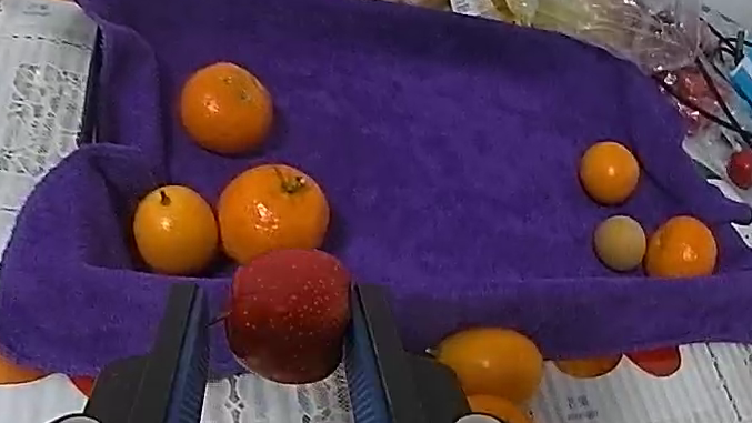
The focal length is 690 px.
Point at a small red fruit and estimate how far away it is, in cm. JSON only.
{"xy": [291, 311], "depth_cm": 11.0}
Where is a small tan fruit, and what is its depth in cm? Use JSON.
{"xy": [619, 241], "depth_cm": 30.4}
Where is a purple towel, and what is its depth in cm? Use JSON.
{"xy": [429, 91], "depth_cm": 39.3}
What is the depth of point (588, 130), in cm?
40.2
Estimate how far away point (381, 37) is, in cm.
39.8
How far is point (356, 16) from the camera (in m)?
0.392
